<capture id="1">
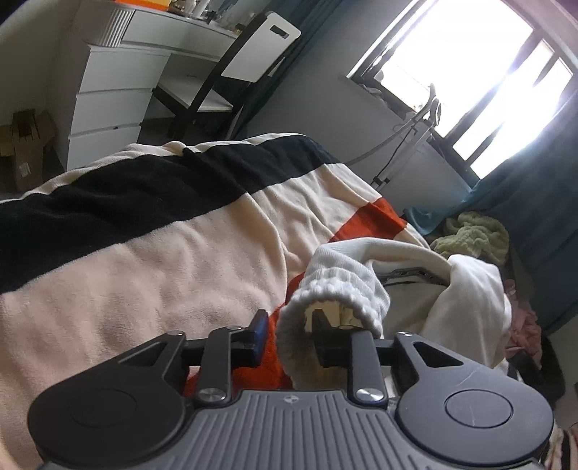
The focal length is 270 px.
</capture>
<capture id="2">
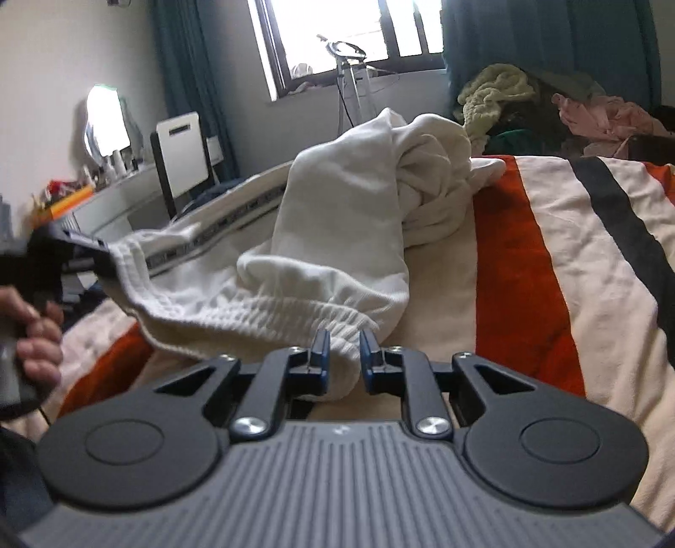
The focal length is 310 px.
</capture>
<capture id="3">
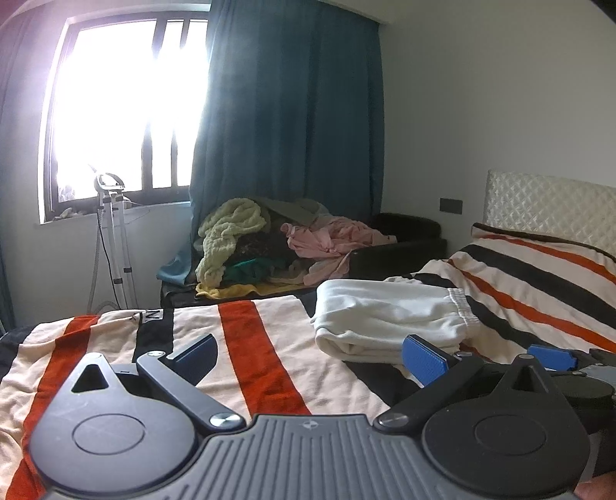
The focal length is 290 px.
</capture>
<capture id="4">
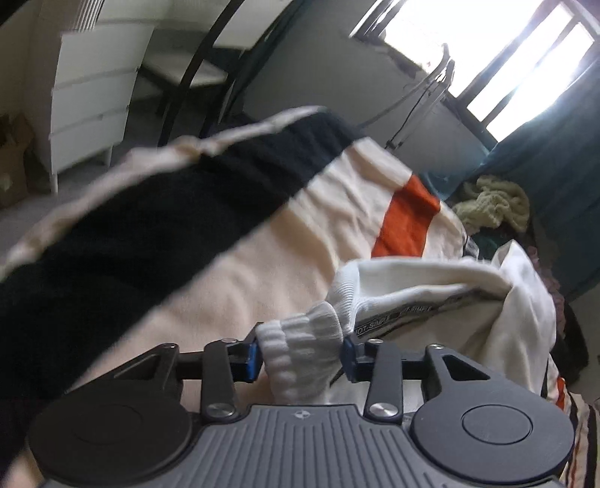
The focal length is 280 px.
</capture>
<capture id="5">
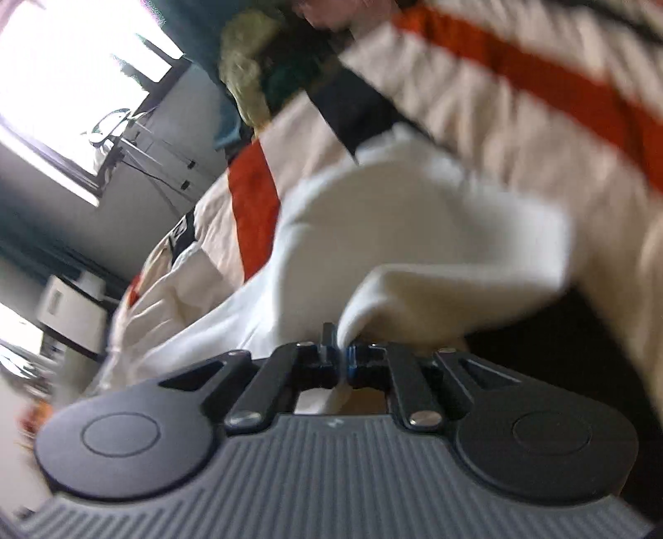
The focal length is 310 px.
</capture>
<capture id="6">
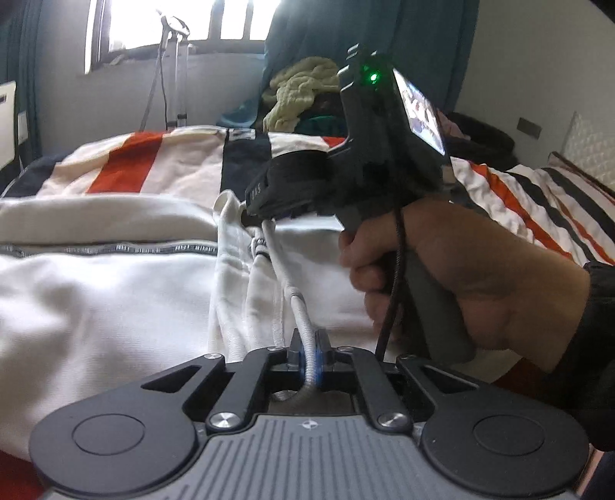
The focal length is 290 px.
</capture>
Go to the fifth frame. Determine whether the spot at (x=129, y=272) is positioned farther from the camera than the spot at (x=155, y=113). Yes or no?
Yes

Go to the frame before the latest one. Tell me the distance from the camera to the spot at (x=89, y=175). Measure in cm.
Around 139.8 centimeters.

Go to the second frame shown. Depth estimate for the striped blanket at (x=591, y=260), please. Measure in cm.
It's 30.1 centimeters away.

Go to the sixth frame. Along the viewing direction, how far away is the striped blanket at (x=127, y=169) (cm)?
I'd say 35.6 centimeters.

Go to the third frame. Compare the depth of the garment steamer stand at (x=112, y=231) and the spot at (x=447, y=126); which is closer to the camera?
Looks like the garment steamer stand at (x=112, y=231).

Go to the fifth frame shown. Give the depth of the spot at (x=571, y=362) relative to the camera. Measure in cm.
14.4 centimeters.

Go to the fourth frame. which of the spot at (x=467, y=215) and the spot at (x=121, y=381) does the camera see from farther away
I think the spot at (x=467, y=215).

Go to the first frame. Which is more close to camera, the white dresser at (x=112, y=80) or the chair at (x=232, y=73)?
The white dresser is in front.

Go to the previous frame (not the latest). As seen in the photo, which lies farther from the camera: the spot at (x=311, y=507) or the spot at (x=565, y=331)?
The spot at (x=565, y=331) is the more distant one.

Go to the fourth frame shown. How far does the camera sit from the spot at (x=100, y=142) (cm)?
Its depth is about 82.5 centimeters.

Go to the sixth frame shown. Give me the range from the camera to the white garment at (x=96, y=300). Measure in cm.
14.5 centimeters or so.

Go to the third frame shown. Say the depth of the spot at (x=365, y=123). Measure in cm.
About 196.1 centimeters.

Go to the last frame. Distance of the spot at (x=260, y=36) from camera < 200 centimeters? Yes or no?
Yes

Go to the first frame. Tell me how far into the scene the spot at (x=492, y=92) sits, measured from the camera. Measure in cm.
That's 114.8 centimeters.

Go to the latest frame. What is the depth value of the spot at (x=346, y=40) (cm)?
Roughly 123.6 centimeters from the viewpoint.

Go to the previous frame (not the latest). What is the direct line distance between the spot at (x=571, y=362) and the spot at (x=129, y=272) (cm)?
Around 219.8 centimeters, point to point.

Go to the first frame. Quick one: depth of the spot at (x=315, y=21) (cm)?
123.8 centimeters from the camera.

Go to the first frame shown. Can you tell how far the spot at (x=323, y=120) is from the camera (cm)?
The spot at (x=323, y=120) sits about 156.1 centimeters away.

